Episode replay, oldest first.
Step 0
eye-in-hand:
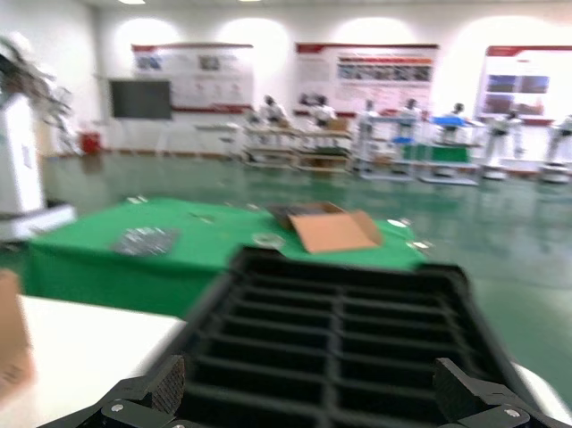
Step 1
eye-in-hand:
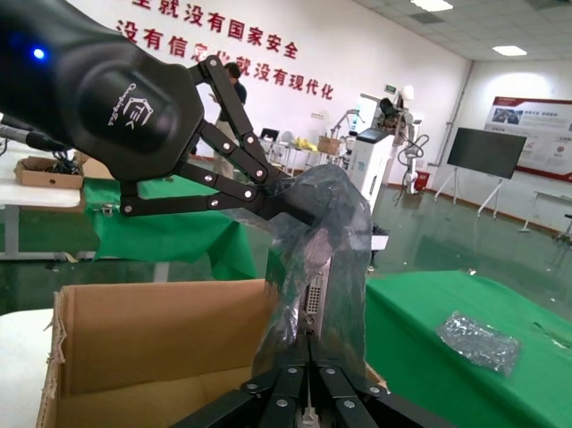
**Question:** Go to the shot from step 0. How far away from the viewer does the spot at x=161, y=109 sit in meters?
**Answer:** roughly 7.07 m

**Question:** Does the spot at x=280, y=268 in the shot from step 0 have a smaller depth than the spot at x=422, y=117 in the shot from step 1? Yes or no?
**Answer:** yes

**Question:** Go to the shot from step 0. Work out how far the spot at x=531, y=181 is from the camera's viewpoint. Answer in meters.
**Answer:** roughly 6.38 m

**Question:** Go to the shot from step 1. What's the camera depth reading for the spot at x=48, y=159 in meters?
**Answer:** roughly 1.39 m

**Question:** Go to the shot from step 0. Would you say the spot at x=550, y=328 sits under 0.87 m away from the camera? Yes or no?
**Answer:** no

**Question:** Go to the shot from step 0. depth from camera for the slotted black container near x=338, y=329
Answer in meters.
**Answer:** roughly 0.43 m

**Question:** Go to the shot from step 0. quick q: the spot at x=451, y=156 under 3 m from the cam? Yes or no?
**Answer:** no

